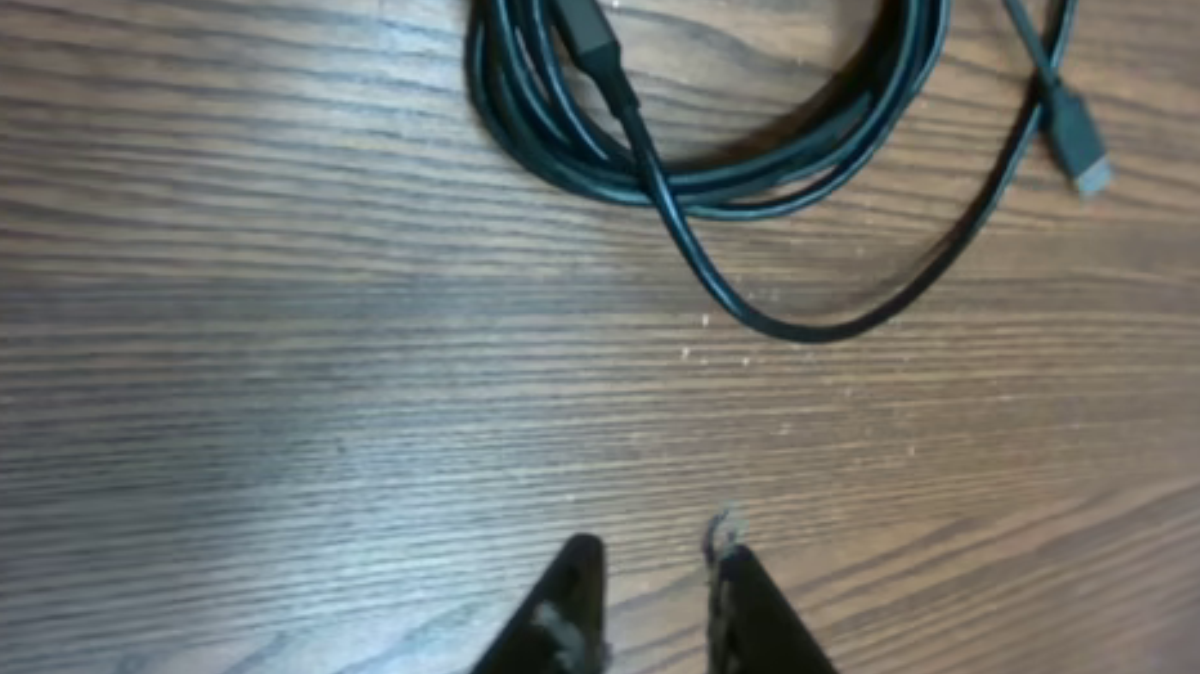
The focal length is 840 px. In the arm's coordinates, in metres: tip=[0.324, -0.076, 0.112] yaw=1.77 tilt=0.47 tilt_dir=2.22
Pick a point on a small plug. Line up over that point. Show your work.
Small plug: pixel (1069, 127)
Going straight down, the gripper lands at: (454, 300)
Error right in the image ≈ 0.193 m
Error up in the image ≈ 0.040 m
Image right, in the arm's axes = (cos(yaw), sin(yaw)) = (cos(1.77), sin(1.77)) = (-0.198, 0.980)
Image up, in the arm's axes = (-sin(yaw), cos(yaw)) = (-0.980, -0.198)
Move = error right × image right + error up × image up = 0.193 × (-0.198, 0.980) + 0.040 × (-0.980, -0.198) = (-0.077, 0.181) m
Goal = tip + move = (0.324, -0.076) + (-0.077, 0.181) = (0.247, 0.105) m
Length of the move = √((-0.077)² + 0.181²) = 0.197 m
Already lined up (within 0.02 m)? 0.197 ≥ 0.02, so no
